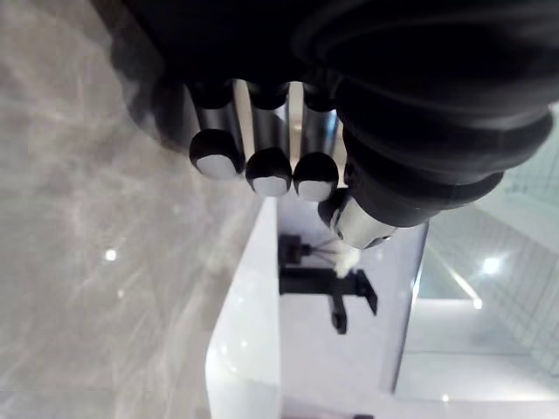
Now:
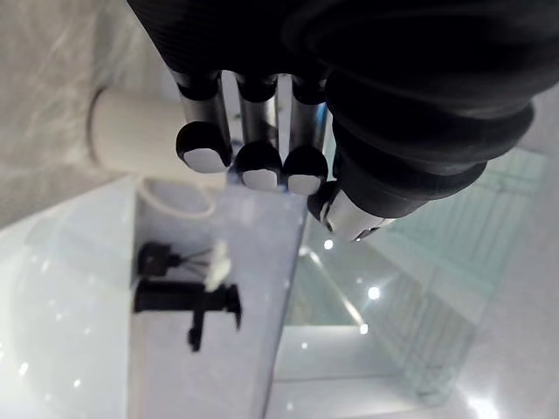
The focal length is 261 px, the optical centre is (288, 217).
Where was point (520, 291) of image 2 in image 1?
out of view
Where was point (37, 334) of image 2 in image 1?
[224, 312]
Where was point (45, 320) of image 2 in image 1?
[229, 301]
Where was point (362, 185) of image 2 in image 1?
on the gripper
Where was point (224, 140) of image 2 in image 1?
on the gripper
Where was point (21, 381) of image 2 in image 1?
[215, 346]
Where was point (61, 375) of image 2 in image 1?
[241, 343]
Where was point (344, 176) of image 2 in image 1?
on the gripper
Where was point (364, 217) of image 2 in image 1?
on the gripper
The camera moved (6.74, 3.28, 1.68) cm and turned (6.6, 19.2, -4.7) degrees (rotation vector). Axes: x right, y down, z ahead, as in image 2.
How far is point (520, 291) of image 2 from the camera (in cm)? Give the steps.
In image 1: out of view, so can't triangulate
Estimated depth ≈ 78.5 cm
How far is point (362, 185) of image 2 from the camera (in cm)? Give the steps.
In image 1: it moves with the camera, so can't triangulate
Estimated depth ≈ 7.4 cm
